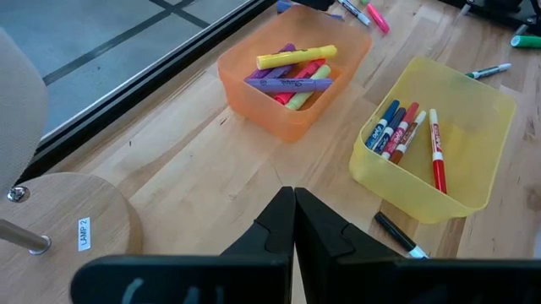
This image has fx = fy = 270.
1. Would moving the yellow bin seen at 474,108 left or right bring it to the horizontal centre of the image?
Left
2. If the robot picked up the yellow bin seen at 474,108, would it need to carry it left or right to reach the wooden disc?
Left
3. To bring the black marker seen at 402,239 to the wooden disc, should the robot move it toward the left or the right side of the image?
Left
